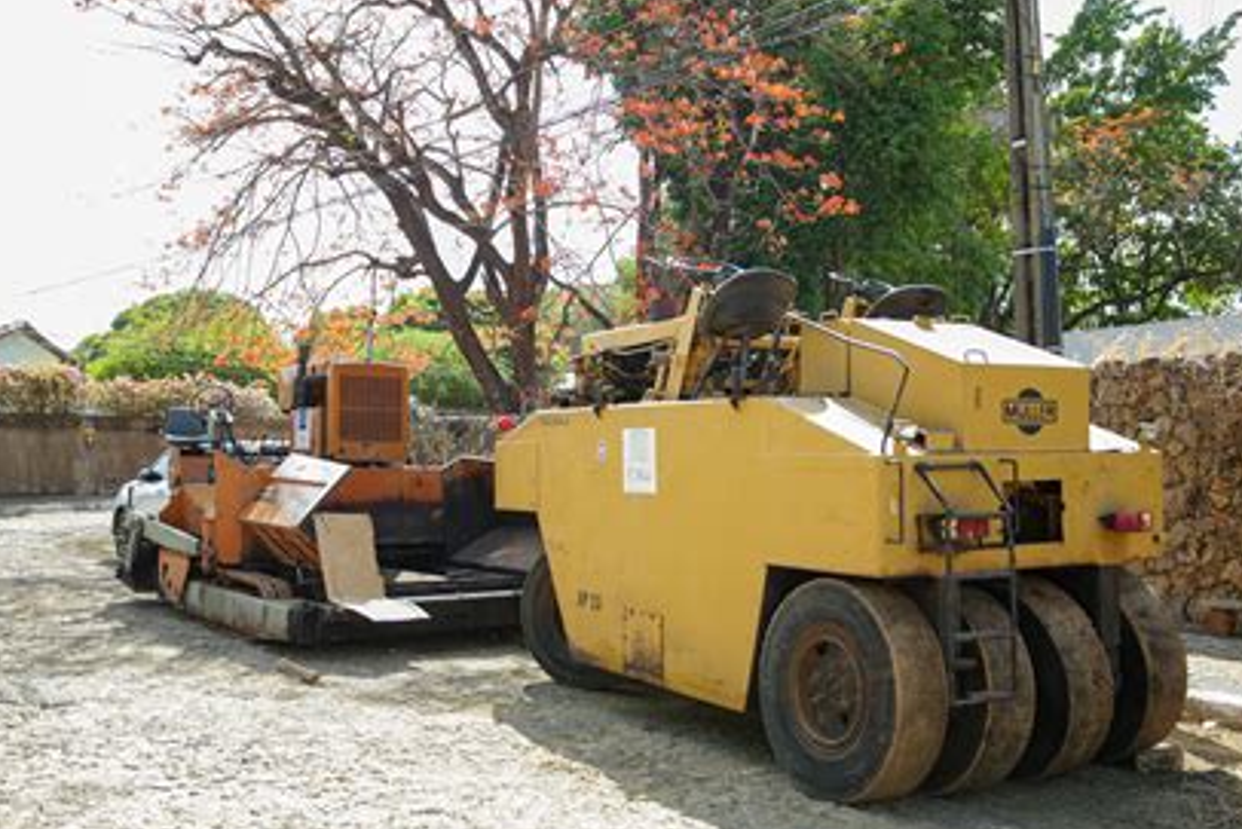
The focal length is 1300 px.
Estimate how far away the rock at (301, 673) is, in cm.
827.7
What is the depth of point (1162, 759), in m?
6.016
